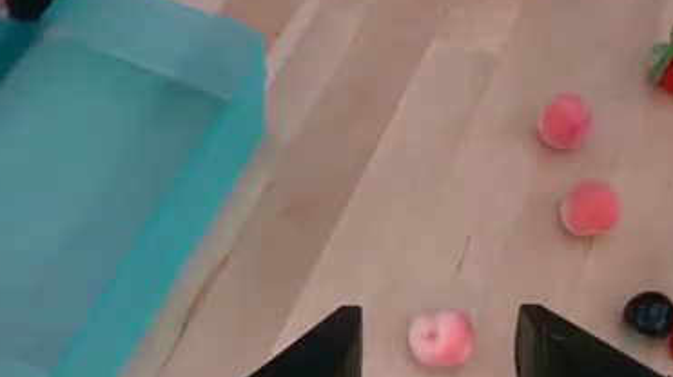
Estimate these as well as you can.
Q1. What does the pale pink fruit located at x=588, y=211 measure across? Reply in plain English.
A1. That'd be about 33 mm.

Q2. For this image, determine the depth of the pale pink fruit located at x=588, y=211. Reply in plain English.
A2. I'd say 330 mm.

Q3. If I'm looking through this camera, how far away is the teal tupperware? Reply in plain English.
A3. 358 mm, roughly.

